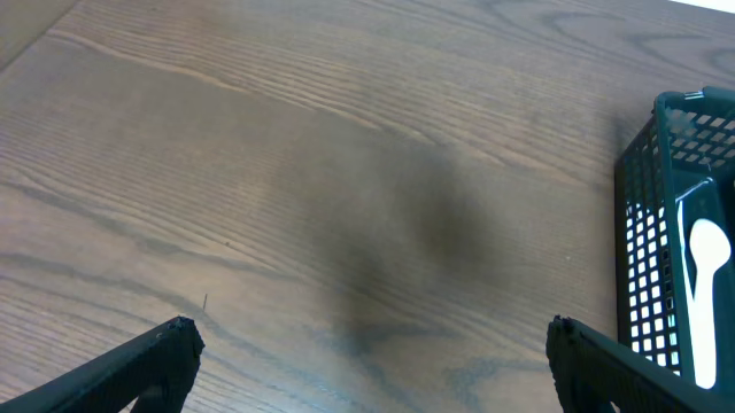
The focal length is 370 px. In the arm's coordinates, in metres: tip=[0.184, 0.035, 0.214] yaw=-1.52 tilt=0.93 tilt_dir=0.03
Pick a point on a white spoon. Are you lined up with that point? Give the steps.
White spoon: at (708, 241)
Spot straight below the gripper: (361, 379)
Offset right in the picture ≈ 0.324 m
Offset up in the picture ≈ 0.120 m
Picture right, in the arm's axes = (cos(yaw), sin(yaw)) = (cos(-1.52), sin(-1.52)) = (0.051, -0.999)
Picture up, in the arm's axes = (-sin(yaw), cos(yaw)) = (0.999, 0.051)
Move = offset right * picture right + offset up * picture up = 0.324 * (0.051, -0.999) + 0.120 * (0.999, 0.051) = (0.136, -0.318) m
Target = tip + move = (0.184, 0.035) + (0.136, -0.318) = (0.320, -0.283) m
Distance to move = sqrt(0.136^2 + (-0.318)^2) = 0.346 m
Lined up (within 0.02 m)? 0.346 >= 0.02, so no
